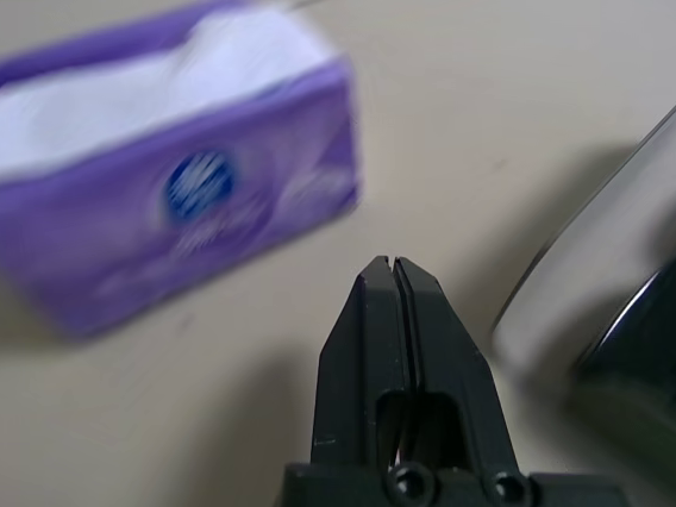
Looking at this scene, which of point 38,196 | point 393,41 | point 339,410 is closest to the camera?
point 339,410

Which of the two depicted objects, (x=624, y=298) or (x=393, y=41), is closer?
(x=624, y=298)

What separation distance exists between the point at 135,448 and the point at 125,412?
13mm

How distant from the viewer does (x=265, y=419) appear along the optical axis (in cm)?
14.5

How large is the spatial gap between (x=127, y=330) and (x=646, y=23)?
34.4 cm

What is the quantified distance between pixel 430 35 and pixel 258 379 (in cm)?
24.9

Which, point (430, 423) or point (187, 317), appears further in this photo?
point (187, 317)

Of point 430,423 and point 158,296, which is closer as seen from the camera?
point 430,423

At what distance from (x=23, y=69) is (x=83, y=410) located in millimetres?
113

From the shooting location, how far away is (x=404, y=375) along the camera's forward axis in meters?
0.079

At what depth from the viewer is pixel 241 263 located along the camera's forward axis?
185mm

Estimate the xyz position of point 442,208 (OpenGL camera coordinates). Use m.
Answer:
(0.044, 0.019, -0.198)

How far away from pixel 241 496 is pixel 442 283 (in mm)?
96

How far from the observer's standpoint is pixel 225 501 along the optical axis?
131 millimetres

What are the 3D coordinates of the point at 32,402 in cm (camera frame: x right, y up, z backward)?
(-9.9, -4.9, -15.3)

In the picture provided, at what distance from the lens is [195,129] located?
137 millimetres

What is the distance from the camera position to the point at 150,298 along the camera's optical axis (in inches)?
6.46

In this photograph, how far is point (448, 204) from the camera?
0.654 ft

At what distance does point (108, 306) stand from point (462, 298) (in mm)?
121

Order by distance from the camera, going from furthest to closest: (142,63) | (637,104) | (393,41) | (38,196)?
(393,41)
(637,104)
(142,63)
(38,196)

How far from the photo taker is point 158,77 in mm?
144

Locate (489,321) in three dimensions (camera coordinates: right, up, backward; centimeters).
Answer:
(5.2, -2.4, -16.1)

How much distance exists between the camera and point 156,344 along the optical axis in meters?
0.164
